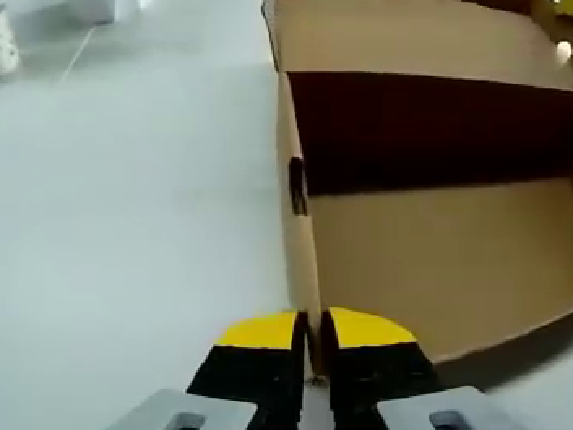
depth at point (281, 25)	22.5 cm
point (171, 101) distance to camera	29.1 cm
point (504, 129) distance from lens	21.4 cm
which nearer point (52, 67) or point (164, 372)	point (164, 372)
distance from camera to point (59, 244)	21.3 cm
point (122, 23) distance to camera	36.9 cm
